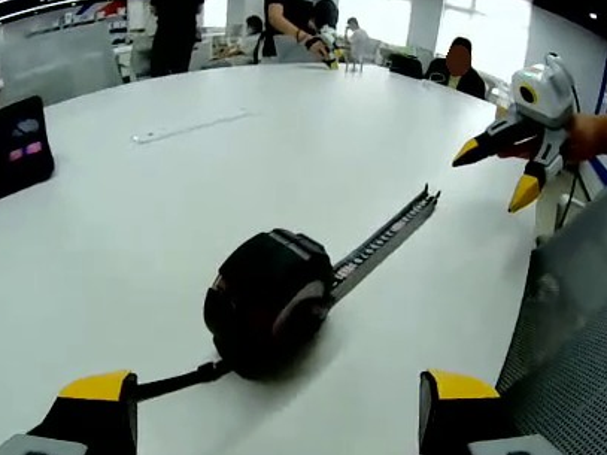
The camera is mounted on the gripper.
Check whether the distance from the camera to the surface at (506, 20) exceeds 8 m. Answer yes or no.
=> no
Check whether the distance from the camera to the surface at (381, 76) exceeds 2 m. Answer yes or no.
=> no
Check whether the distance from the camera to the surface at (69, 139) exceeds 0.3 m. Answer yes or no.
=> yes
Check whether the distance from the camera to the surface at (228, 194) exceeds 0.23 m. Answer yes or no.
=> yes
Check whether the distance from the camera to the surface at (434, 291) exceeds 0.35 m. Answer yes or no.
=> no
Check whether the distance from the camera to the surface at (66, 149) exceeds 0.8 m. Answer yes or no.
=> no
